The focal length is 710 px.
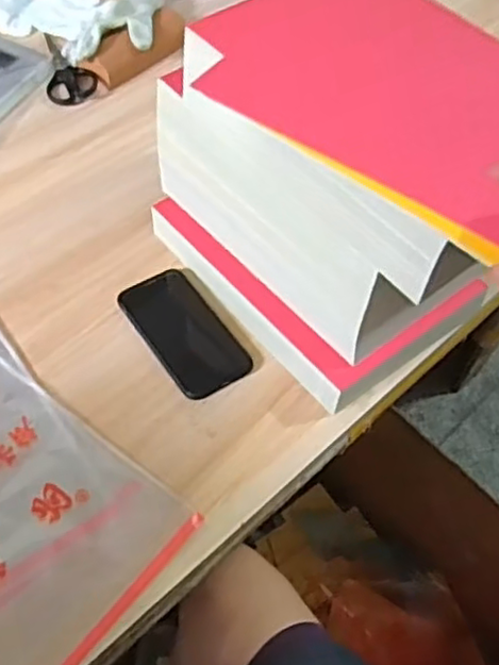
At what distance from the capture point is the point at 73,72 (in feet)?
3.029

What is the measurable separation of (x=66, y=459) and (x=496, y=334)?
1100 millimetres

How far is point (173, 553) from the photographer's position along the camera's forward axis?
1.879 feet

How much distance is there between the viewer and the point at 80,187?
82.5cm

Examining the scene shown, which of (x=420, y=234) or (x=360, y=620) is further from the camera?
(x=360, y=620)

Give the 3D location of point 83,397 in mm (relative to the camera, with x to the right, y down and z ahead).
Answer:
(-156, 62, 656)

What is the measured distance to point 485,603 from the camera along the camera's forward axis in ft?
3.586

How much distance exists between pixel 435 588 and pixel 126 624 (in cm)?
81.4

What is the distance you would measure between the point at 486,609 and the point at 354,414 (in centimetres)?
62.5

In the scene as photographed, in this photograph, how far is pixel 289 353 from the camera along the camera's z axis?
0.670m

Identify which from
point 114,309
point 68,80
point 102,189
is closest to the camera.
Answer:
point 114,309

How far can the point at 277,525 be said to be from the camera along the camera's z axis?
4.282 feet

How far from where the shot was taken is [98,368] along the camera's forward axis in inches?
26.58

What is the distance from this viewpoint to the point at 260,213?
648 mm

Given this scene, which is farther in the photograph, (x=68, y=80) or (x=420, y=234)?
(x=68, y=80)

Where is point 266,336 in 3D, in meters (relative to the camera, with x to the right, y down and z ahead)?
(0.016, 0.006, 0.688)

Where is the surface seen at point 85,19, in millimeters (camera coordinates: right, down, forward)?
(-229, -433, 1012)

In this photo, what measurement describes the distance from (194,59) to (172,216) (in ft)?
0.578

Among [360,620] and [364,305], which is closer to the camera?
[364,305]

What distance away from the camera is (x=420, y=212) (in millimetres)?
488

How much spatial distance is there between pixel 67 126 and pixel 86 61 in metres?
0.105

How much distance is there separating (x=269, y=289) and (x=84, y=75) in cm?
43.8

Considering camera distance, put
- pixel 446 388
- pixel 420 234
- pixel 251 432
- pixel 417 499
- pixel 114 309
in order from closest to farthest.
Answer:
pixel 420 234
pixel 251 432
pixel 114 309
pixel 417 499
pixel 446 388
